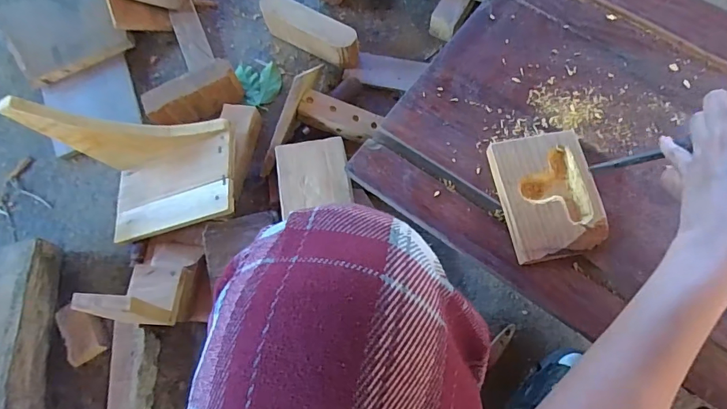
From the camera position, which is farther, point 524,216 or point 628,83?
point 628,83

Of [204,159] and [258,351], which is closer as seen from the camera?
[258,351]

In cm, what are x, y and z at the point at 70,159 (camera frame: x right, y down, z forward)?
(-49.2, -7.6, 77.5)

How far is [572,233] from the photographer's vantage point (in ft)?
1.528

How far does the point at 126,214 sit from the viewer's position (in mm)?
704

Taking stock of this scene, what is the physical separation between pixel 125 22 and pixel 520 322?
33.89 inches

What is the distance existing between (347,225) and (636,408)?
8.84 inches

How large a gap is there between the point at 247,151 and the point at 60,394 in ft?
1.398

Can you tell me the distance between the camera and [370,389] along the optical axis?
0.499 ft

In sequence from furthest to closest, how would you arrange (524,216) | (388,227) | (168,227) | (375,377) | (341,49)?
(341,49), (168,227), (524,216), (388,227), (375,377)

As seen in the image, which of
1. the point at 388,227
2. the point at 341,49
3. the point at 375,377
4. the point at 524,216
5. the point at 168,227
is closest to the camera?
the point at 375,377

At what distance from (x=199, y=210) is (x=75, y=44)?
1.451 feet

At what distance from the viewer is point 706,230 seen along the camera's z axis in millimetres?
285

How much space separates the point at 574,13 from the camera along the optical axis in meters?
0.605

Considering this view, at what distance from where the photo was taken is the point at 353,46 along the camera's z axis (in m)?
0.758

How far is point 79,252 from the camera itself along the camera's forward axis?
0.716m

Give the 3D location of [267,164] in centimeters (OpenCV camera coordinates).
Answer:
(-14.9, -6.3, 70.3)

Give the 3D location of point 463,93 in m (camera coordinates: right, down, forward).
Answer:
(0.132, -0.145, 0.562)

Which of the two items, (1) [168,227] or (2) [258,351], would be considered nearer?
(2) [258,351]

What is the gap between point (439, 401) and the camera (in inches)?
6.68

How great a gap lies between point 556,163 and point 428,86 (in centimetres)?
19.1

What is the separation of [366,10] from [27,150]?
0.647m

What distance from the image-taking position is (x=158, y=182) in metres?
0.713
